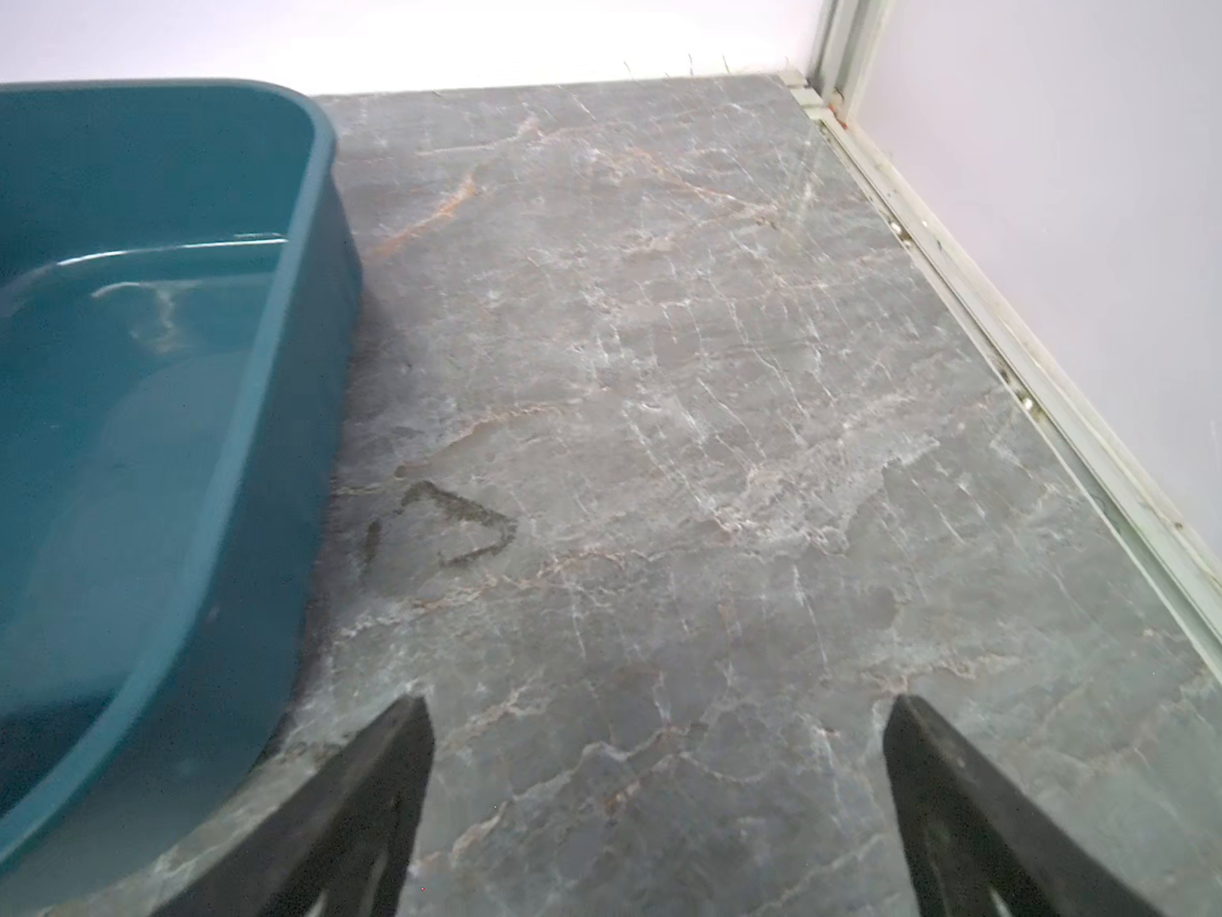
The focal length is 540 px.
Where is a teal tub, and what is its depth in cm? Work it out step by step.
Position in the image: (315, 209)
Endpoints: (122, 82), (122, 876)
Size in pixels = 876 - 82 = 794 px
Physical size ≈ 23.9 cm
Distance = focal length · physical size / size in pixels = 540 · 23.9 / 794 = 16.3 cm
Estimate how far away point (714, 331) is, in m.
0.238
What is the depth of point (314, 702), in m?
0.149
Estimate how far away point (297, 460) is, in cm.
14.7
